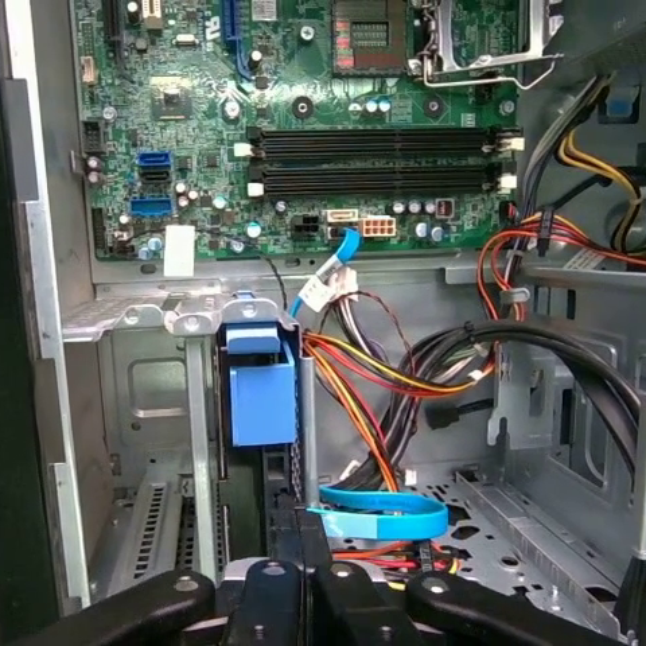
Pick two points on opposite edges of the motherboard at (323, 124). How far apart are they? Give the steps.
Physical size ≈ 24.4 cm
Opposite edges: (82, 130), (516, 120)
Size in the image = sqrt((516 - 82)^2 + (130 - 120)^2) = 434 px
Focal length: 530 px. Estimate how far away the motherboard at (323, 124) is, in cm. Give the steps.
Depth = focal length * physical size / size in the image = 530 * 24.4 / 434 = 29.8 cm
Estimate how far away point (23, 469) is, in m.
0.152
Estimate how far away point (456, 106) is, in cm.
30.1
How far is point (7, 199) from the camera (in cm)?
14.1
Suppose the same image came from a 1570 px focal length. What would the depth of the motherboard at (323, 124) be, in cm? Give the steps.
Depth = focal length * physical size / size in the image = 1570 * 24.4 / 434 = 88.3 cm
